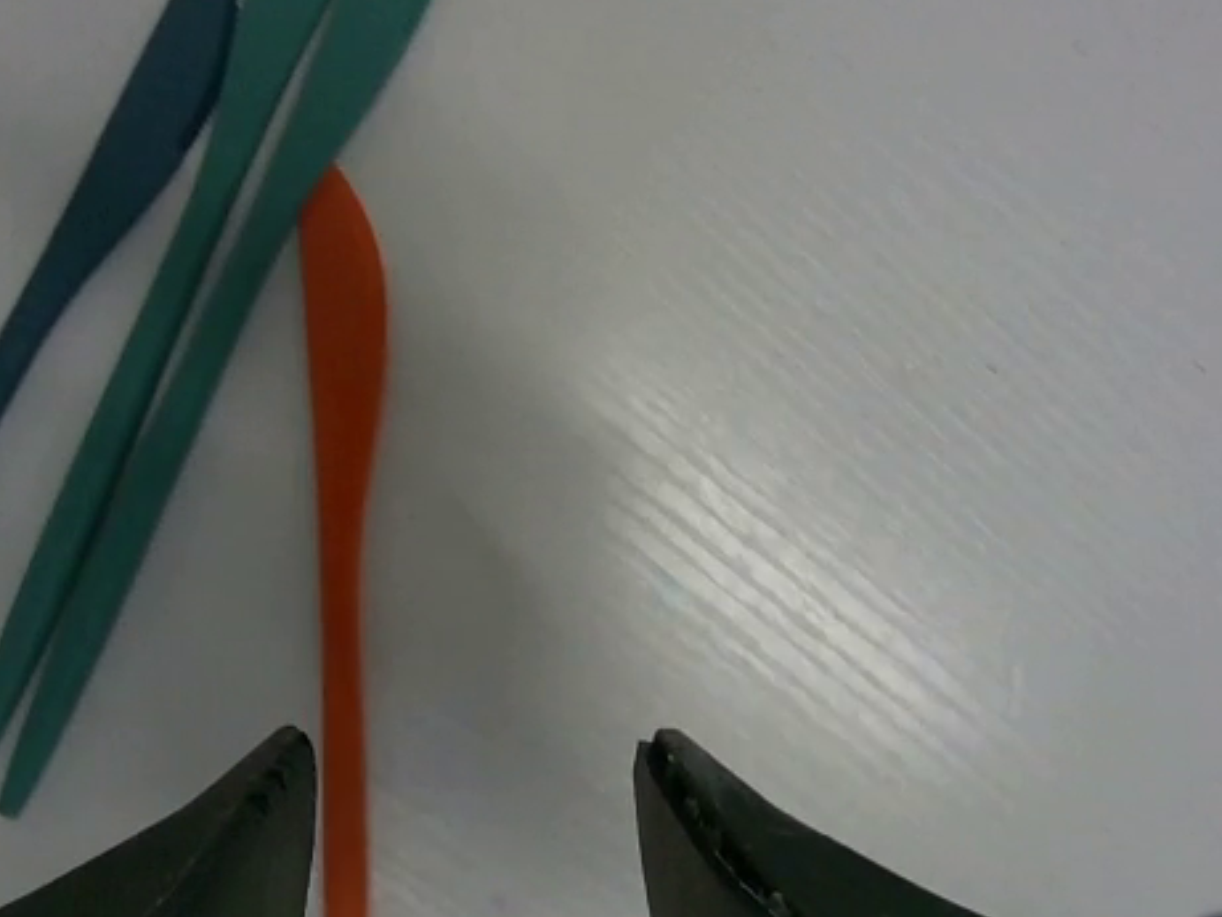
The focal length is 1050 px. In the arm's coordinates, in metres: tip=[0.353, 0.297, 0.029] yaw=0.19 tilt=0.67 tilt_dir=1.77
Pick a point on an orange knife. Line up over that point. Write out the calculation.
Orange knife: at (340, 634)
Where the gripper would land: (479, 679)
Gap right in the picture ~ -0.025 m
Gap up in the picture ~ 0.009 m
Picture right, in the arm's axes = (cos(yaw), sin(yaw)) = (cos(0.19), sin(0.19)) = (0.982, 0.189)
Picture up, in the arm's axes = (-sin(yaw), cos(yaw)) = (-0.189, 0.982)
Move = gap right * picture right + gap up * picture up = -0.025 * (0.982, 0.189) + 0.009 * (-0.189, 0.982) = (-0.026, 0.004) m
Target = tip + move = (0.353, 0.297) + (-0.026, 0.004) = (0.327, 0.301) m
Length of the move = sqrt((-0.026)**2 + 0.004**2) = 0.026 m
Already lined up (within 0.02 m)? 0.026 >= 0.02, so no
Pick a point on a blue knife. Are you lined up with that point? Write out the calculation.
Blue knife: at (1, 396)
Where the gripper would land: (479, 679)
Gap right in the picture ~ -0.082 m
Gap up in the picture ~ 0.051 m
Picture right, in the arm's axes = (cos(yaw), sin(yaw)) = (cos(0.19), sin(0.19)) = (0.982, 0.189)
Picture up, in the arm's axes = (-sin(yaw), cos(yaw)) = (-0.189, 0.982)
Move = gap right * picture right + gap up * picture up = -0.082 * (0.982, 0.189) + 0.051 * (-0.189, 0.982) = (-0.090, 0.035) m
Target = tip + move = (0.353, 0.297) + (-0.090, 0.035) = (0.263, 0.332) m
Length of the move = sqrt((-0.090)**2 + 0.035**2) = 0.097 m
Lined up (within 0.02 m)? 0.097 >= 0.02, so no
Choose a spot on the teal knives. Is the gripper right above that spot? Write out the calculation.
Teal knives: at (200, 343)
Where the gripper would land: (479, 679)
Gap right in the picture ~ -0.047 m
Gap up in the picture ~ 0.060 m
Picture right, in the arm's axes = (cos(yaw), sin(yaw)) = (cos(0.19), sin(0.19)) = (0.982, 0.189)
Picture up, in the arm's axes = (-sin(yaw), cos(yaw)) = (-0.189, 0.982)
Move = gap right * picture right + gap up * picture up = -0.047 * (0.982, 0.189) + 0.060 * (-0.189, 0.982) = (-0.057, 0.050) m
Target = tip + move = (0.353, 0.297) + (-0.057, 0.050) = (0.296, 0.347) m
Length of the move = sqrt((-0.057)**2 + 0.050**2) = 0.076 m
Lined up (within 0.02 m)? 0.076 >= 0.02, so no
